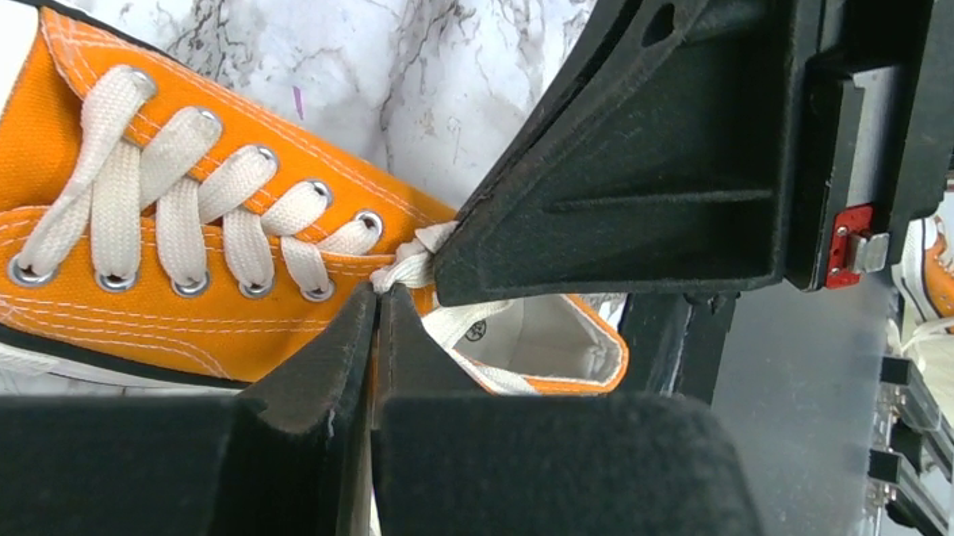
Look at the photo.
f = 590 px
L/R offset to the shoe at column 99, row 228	Left: 0.062 meters.
